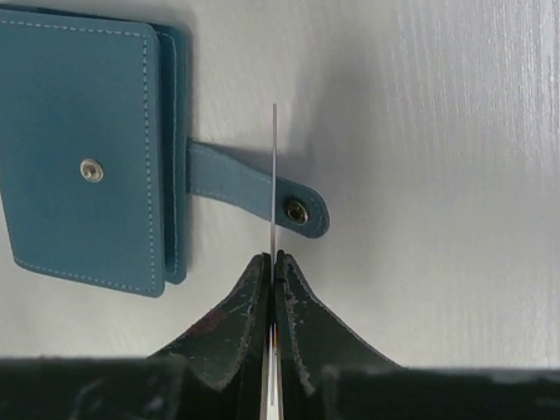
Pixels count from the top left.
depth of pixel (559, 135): 5.8 inches
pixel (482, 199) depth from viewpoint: 6.4 inches
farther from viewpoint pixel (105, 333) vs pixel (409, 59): pixel (105, 333)
